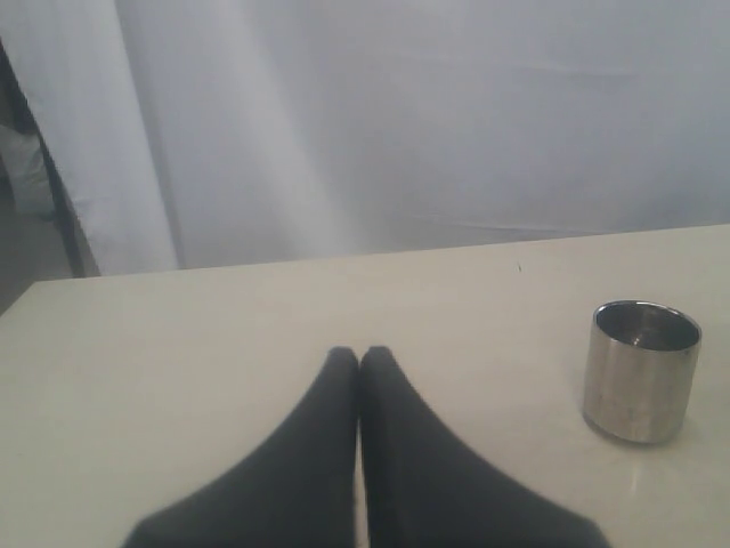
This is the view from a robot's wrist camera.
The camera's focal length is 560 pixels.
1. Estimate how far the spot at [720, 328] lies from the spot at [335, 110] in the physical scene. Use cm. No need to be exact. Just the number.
58
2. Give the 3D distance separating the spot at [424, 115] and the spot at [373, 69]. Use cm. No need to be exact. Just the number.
11
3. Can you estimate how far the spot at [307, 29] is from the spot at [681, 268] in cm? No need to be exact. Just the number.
58
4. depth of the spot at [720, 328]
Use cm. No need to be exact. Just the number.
52
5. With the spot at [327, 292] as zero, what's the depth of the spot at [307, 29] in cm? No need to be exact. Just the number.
16
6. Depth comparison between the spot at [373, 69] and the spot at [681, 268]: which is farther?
spot at [373, 69]
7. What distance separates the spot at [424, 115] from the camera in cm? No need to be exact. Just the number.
88
